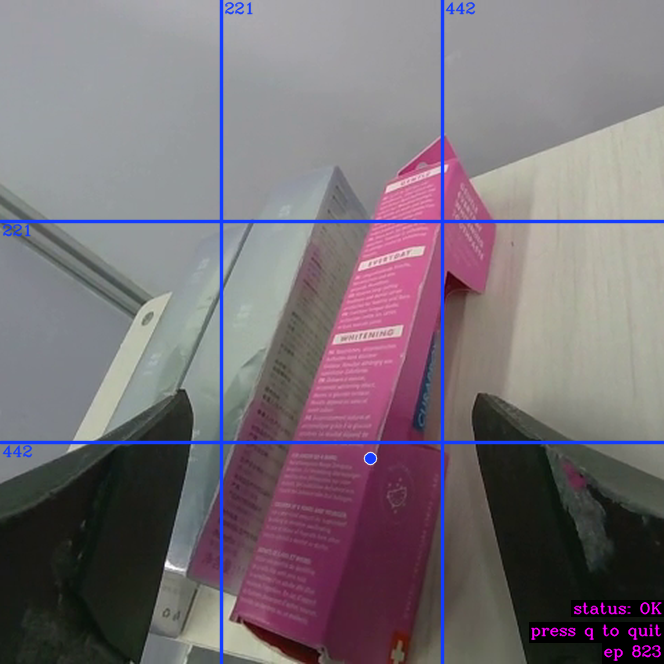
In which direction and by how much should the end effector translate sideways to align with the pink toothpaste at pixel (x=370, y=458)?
Right 1.0 cm.

